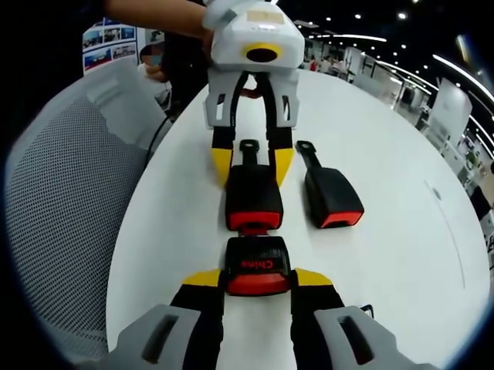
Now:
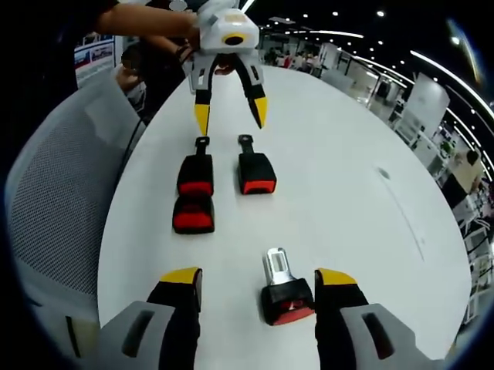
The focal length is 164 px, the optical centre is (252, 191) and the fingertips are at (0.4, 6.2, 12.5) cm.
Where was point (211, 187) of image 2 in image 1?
[279, 219]
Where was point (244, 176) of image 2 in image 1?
[325, 206]
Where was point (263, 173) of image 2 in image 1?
[348, 202]
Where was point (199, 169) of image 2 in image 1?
[254, 188]
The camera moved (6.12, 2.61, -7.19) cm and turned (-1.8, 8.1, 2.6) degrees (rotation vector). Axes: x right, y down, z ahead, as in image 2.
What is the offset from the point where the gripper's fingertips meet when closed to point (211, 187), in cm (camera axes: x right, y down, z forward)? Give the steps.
In image 1: (279, 219)
Lens distortion: small
Corrected for the turn = (279, 219) rotated by (1.8, -8.1, -2.6) degrees = (257, 213)
Shift in x = 257 - 211 = 46 px
Pixels from centre = 257 - 252 = 5 px
Depth = (focal length · move right - pixels from centre · move ahead) / shift = (164 · 6.12 - 5 · (-7.19)) / 46 = (1003.68 - (-35.95)) / 46 = 1039.63 / 46 = 22.6 cm
Right of the camera ≈ -5.9 cm
Down from the camera ≈ -0.5 cm
Offset = (right, down, depth) - fingertips = (-5.9, -0.5, 22.6) - (0.4, 6.2, 12.5) = (-6.3, -6.7, 10.1) cm
Between the fingers? no
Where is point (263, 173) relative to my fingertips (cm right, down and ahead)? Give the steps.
In image 1: (348, 202)
Lens distortion: too large to triangulate
Depth by eye ≈ 23.2 cm
Right of the camera = (x - centre x) · depth / focal length = (263 - 252) · 23.2 / 164 = 1.6 cm
Down from the camera = (y - centre y) · depth / focal length = (173 - 191) · 23.2 / 164 = -2.5 cm
Offset = (right, down, depth) - fingertips = (1.6, -2.5, 23.2) - (0.4, 6.2, 12.5) = (1.2, -8.7, 10.7) cm
Between the fingers? no
